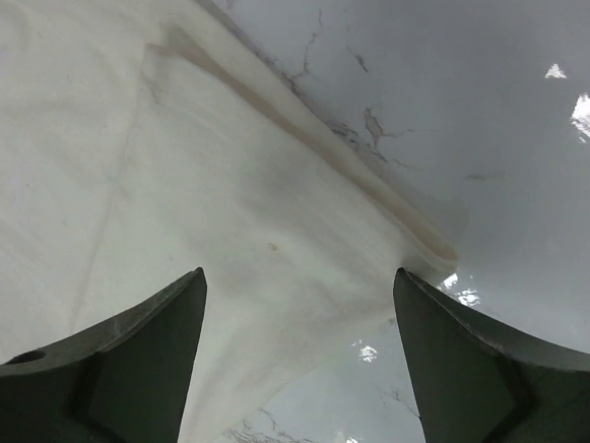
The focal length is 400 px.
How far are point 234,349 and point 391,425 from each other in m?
0.09

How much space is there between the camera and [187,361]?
12.6 cm

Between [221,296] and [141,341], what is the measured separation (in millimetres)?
118

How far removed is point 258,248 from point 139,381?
0.328 ft

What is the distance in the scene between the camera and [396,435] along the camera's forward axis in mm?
203

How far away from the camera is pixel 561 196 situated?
12.5 centimetres

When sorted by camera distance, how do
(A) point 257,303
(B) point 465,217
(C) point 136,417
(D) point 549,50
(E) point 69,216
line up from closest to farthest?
1. (C) point 136,417
2. (D) point 549,50
3. (B) point 465,217
4. (A) point 257,303
5. (E) point 69,216

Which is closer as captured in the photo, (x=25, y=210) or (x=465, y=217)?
(x=465, y=217)

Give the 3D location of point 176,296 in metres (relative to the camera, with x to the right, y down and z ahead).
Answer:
(-0.035, 0.022, 0.117)

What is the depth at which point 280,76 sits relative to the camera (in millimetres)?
147

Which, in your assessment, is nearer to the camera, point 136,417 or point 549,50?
point 136,417

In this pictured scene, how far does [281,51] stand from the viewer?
5.63 inches

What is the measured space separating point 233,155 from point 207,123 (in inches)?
0.67

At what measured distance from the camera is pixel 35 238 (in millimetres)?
259

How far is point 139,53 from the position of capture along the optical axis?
167 millimetres

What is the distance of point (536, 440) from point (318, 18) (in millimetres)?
129

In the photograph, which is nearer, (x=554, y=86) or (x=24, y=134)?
(x=554, y=86)

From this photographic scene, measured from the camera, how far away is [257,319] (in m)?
0.21

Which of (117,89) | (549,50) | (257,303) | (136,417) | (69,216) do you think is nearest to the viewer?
(136,417)

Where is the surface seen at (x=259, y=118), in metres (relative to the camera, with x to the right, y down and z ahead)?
(-0.014, -0.041, 0.158)

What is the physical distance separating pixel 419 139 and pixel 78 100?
0.526ft

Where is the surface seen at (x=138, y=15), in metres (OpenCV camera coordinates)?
(-0.063, -0.082, 0.160)

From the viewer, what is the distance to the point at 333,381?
0.669ft
